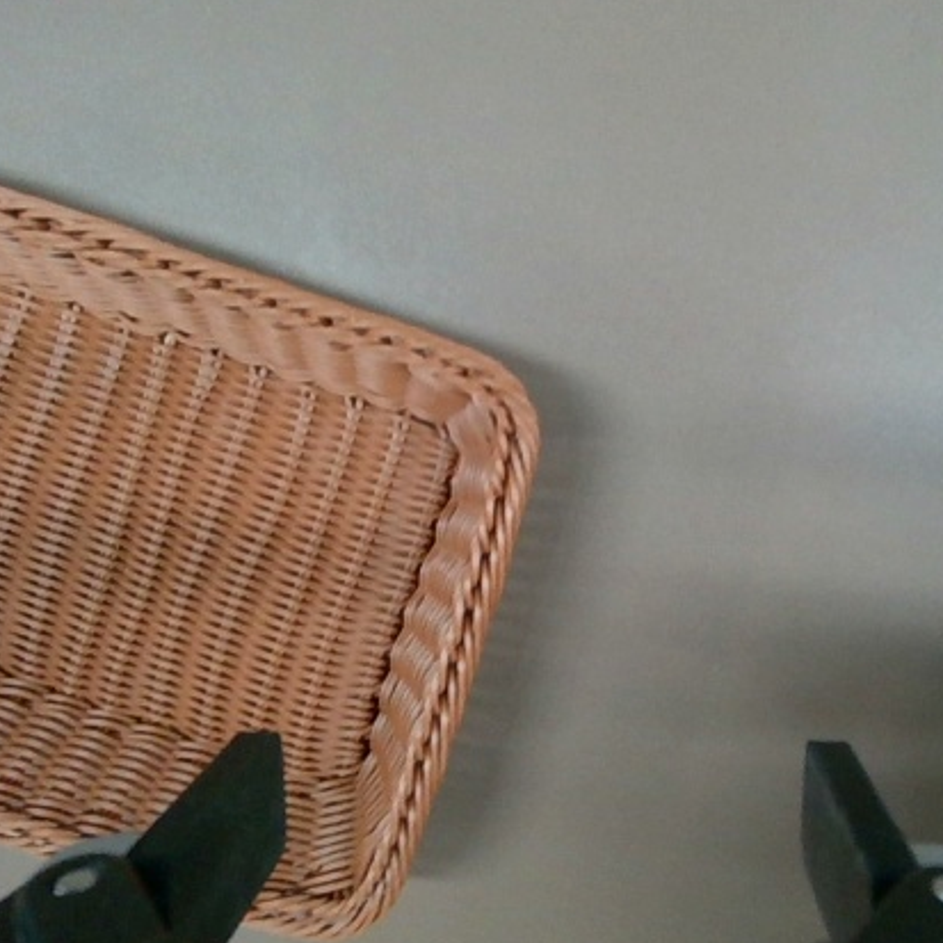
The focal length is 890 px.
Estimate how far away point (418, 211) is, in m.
0.386
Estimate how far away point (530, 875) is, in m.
0.415
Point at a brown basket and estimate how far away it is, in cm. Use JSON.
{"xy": [190, 501], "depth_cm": 39.3}
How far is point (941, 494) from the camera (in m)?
0.399
